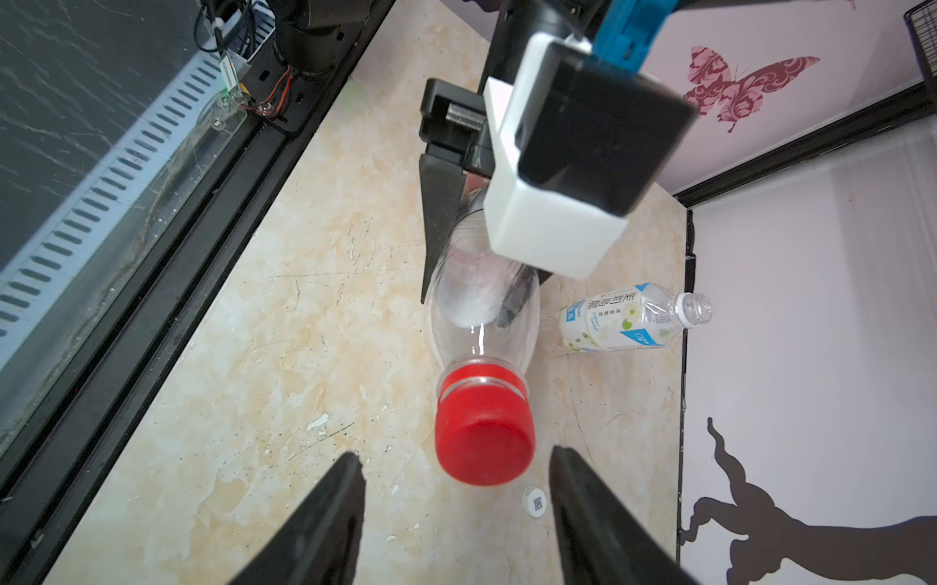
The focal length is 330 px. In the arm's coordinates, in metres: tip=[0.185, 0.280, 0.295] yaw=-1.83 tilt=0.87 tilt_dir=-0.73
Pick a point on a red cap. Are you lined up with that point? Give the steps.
Red cap: pixel (484, 440)
Spot straight below the gripper: (445, 461)
Error right in the image ≈ 0.009 m
Error up in the image ≈ 0.006 m
Image right, in the arm's axes = (cos(yaw), sin(yaw)) = (cos(-1.83), sin(-1.83)) = (-0.256, -0.967)
Image up, in the arm's axes = (-sin(yaw), cos(yaw)) = (0.967, -0.256)
Move = error right * image right + error up * image up = 0.009 * (-0.256, -0.967) + 0.006 * (0.967, -0.256) = (0.003, -0.010) m
Goal = tip + move = (0.185, 0.280) + (0.003, -0.010) = (0.188, 0.270) m
Distance to move = sqrt(0.003^2 + (-0.010)^2) = 0.010 m
Lined up (within 0.02 m)? 0.010 < 0.02, so yes
